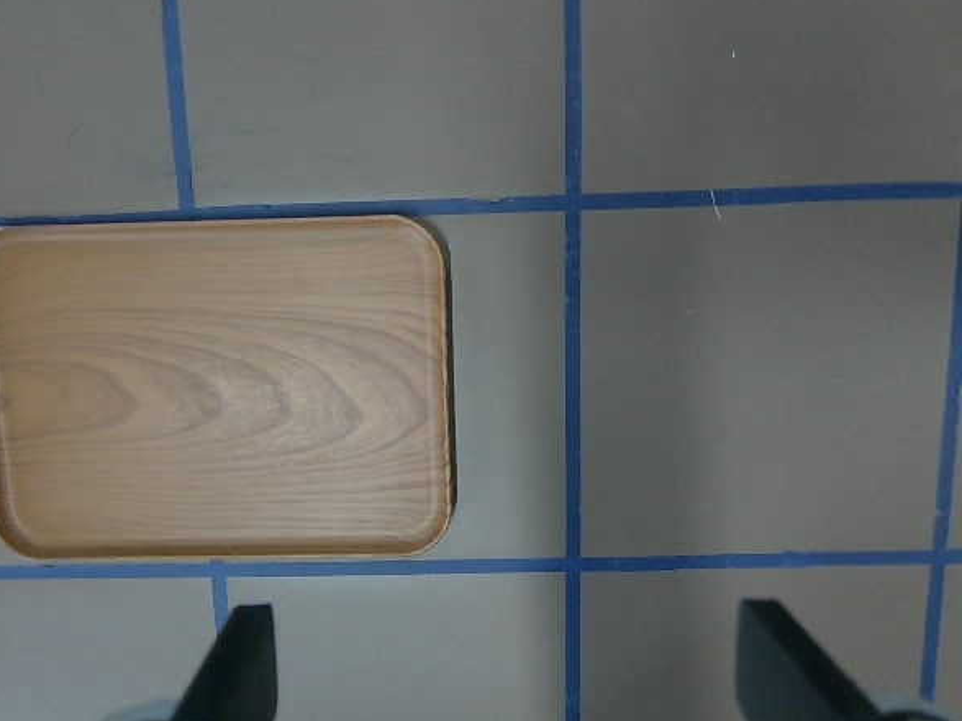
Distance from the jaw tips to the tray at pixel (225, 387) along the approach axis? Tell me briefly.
34.1 centimetres from the fingertips.

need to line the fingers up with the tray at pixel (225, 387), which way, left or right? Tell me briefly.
left

